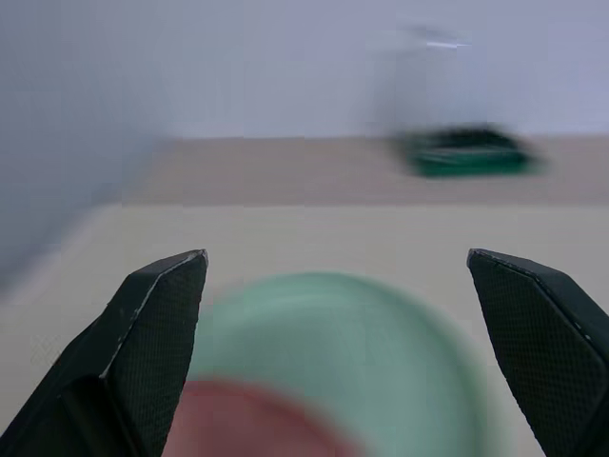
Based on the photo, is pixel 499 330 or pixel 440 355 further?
pixel 440 355

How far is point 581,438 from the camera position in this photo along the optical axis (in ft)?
0.200

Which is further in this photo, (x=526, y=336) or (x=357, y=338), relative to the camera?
(x=357, y=338)

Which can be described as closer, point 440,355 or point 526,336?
point 526,336

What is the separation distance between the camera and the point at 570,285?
7.1cm

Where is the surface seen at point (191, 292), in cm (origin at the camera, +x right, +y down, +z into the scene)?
(-2.7, 1.5, 9.1)

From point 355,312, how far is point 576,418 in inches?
8.79

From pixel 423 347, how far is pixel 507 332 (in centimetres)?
18.3

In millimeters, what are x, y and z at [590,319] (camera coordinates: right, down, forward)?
(48, 15, 62)

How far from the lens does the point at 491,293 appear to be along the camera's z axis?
9.0 centimetres

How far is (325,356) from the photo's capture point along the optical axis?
0.829 feet

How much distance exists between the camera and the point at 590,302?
6.6 centimetres

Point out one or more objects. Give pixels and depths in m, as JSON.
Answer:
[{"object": "green plate", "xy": [342, 352], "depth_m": 0.255}]

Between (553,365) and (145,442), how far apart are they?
0.074 metres

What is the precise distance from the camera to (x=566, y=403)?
64mm

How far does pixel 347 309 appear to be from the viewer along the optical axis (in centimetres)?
28.5

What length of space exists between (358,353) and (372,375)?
0.018 m

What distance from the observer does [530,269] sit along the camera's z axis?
77mm
